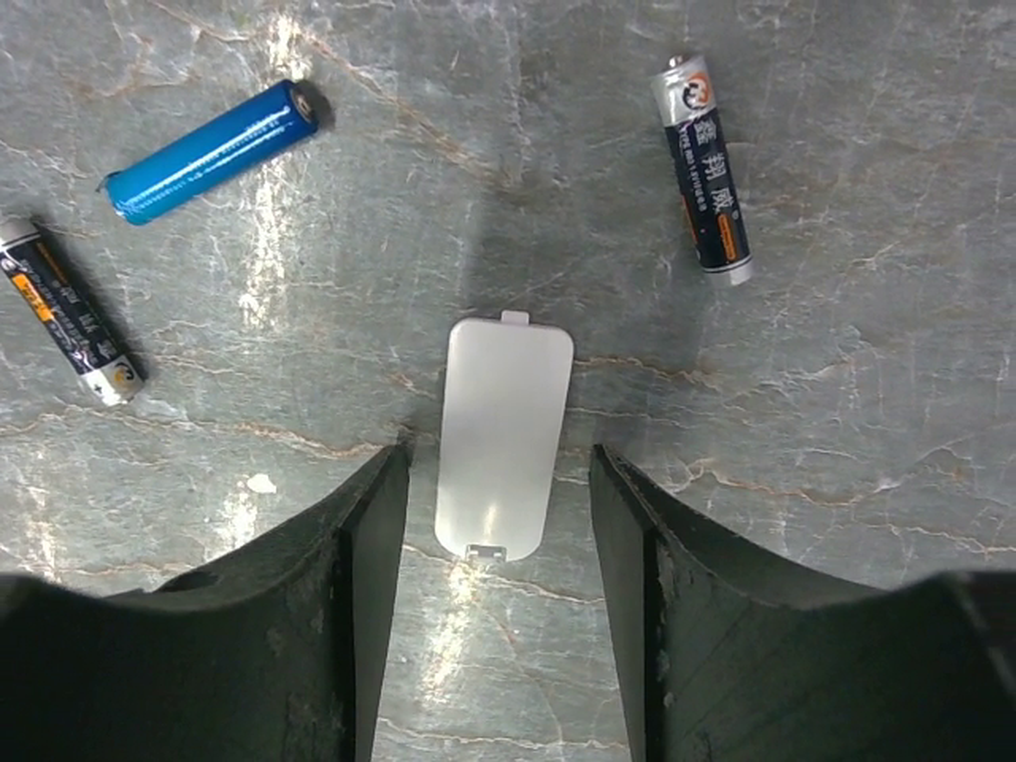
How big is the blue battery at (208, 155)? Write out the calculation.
True size ≈ 4.3 cm
Edges: (115, 207), (308, 101)
Apparent size = √((308 − 115)² + (207 − 101)²) = 220 px
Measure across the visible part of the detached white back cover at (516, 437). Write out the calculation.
True size ≈ 2.8 cm
Edges: (442, 430), (558, 441)
Apparent size = √((558 − 442)² + (441 − 430)²) = 117 px
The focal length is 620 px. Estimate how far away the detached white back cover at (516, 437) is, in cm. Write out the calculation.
Depth = focal length × true size / apparent size = 620 × 2.8 / 117 = 14.8 cm
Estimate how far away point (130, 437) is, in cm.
15.3
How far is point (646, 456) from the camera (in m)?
0.151
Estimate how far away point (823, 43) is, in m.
0.111
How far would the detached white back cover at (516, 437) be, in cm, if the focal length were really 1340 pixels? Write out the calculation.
Depth = focal length × true size / apparent size = 1340 × 2.8 / 117 = 32.1 cm
